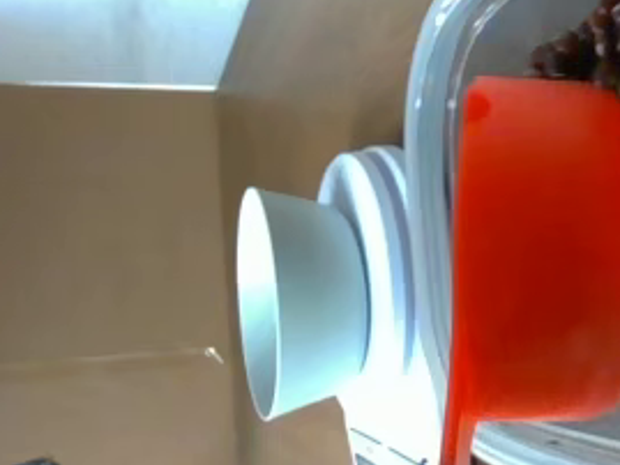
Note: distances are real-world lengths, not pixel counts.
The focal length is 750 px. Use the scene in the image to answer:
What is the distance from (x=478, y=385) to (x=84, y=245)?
1146mm

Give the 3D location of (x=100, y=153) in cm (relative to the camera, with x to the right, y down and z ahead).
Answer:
(-30.4, -11.8, 121.1)

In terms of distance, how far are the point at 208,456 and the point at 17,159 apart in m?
0.518

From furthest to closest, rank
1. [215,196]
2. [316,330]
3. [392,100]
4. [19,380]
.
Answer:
1. [215,196]
2. [19,380]
3. [392,100]
4. [316,330]

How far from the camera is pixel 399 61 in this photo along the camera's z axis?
0.429 m

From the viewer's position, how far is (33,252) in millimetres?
1177

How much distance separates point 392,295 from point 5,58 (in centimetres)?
92.8

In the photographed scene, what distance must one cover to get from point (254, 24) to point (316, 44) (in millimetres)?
292

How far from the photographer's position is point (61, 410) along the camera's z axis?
115.3 cm

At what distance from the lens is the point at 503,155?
10.2 cm

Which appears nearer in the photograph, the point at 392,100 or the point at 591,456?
the point at 591,456

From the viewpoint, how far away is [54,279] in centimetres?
117.6

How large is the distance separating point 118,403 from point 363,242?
890 mm

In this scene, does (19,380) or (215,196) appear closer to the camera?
(19,380)

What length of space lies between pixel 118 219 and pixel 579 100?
1.141 metres

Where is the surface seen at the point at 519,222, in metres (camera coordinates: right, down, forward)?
(0.028, -0.001, 0.098)

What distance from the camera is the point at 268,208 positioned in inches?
14.39

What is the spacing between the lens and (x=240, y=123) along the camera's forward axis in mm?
1007

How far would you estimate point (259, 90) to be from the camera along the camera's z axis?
2.844 ft

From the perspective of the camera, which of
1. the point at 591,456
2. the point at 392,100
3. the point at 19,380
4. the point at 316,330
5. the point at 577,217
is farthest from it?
the point at 19,380

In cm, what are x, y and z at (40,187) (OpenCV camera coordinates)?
(-38.1, -6.4, 118.9)

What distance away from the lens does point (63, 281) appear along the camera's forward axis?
117.9cm

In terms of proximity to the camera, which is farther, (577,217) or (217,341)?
(217,341)
